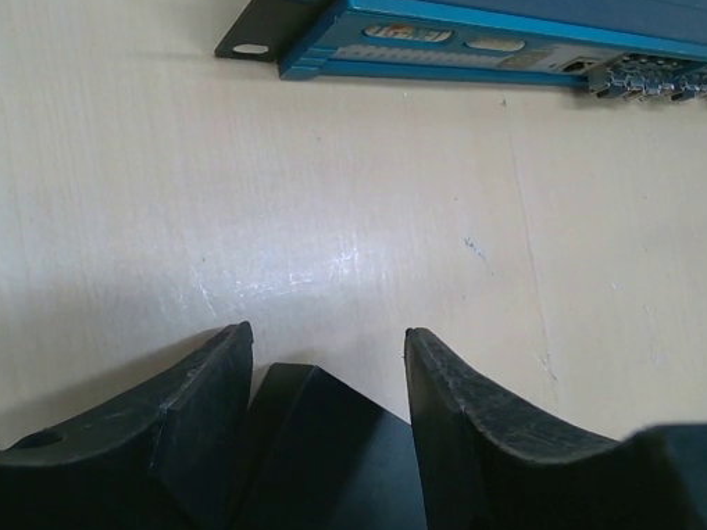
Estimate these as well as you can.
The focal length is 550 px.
Of pixel 443,160 and pixel 175,14, the camera is closer to pixel 175,14.
Comparing pixel 90,113 with pixel 279,72, the nearer to the camera is pixel 90,113.
Pixel 660,28 sits 22 cm from the camera.
The distance from pixel 443,160 to pixel 286,497 is 13 cm.
From where the picture was taken, pixel 246,78 is about 16 cm away.
In this image, the depth of pixel 286,497 is roughly 13 cm.
